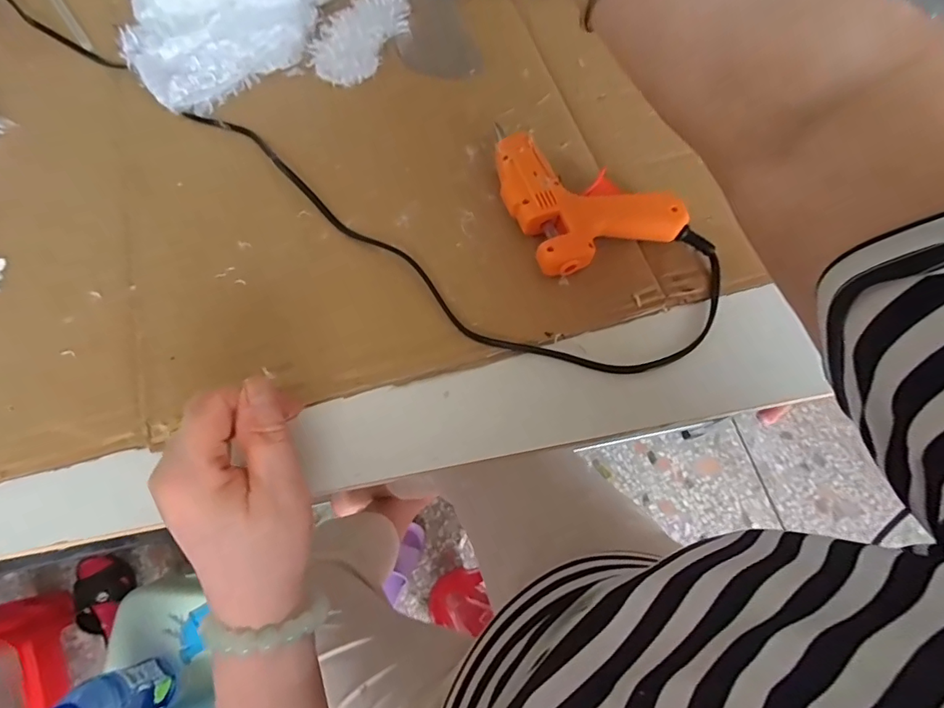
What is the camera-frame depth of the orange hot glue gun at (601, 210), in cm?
34.6
